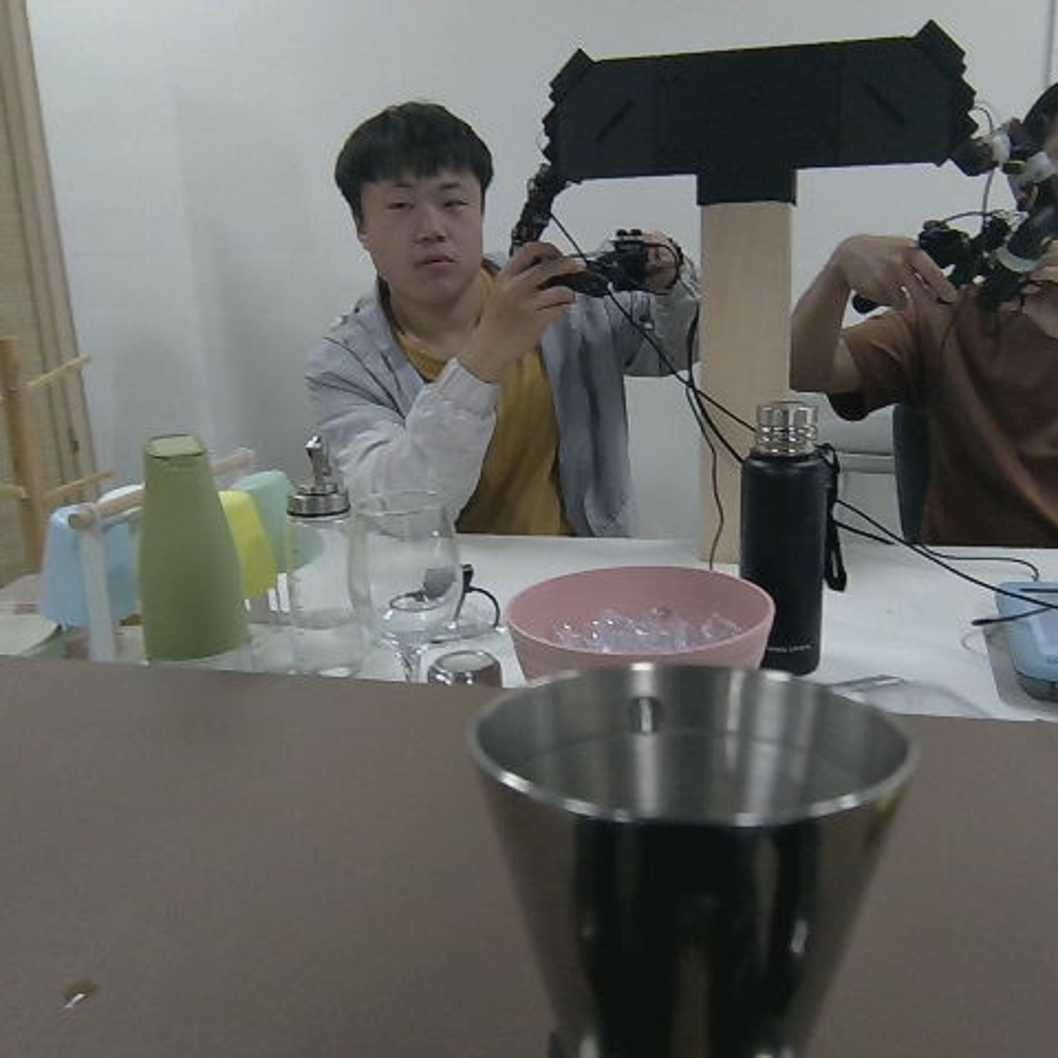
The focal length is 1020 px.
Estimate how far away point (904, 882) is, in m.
0.408
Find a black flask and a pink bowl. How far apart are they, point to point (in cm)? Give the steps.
Black flask: at (785, 468), depth ≈ 80.9 cm
Pink bowl: at (633, 589), depth ≈ 83.7 cm
Difference in the image plane ≈ 15.3 cm
Depth difference = 83.7 - 80.9 = 2.8 cm
Total distance = √(difference in the image plane² + depth difference²) = √(15.3² + 2.8²) = 15.6 cm
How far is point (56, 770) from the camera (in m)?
0.520
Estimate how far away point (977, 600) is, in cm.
100.5
